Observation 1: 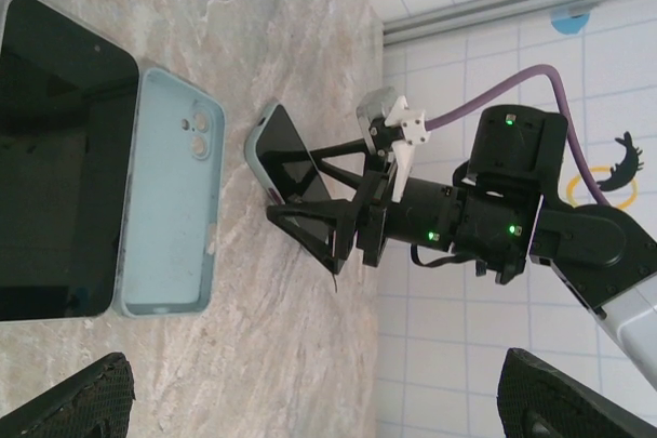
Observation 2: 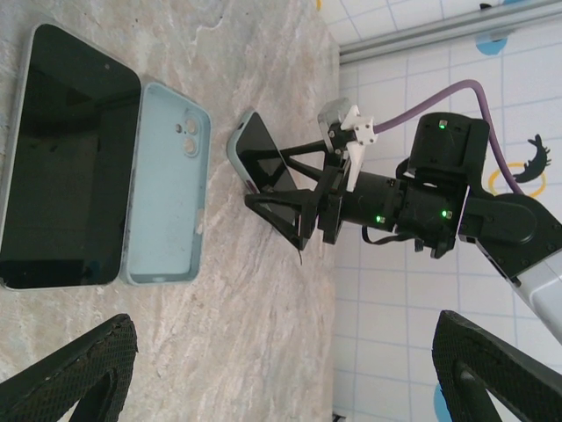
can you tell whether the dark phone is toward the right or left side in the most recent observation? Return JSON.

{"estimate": "left"}

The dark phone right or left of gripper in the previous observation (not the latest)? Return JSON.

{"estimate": "left"}

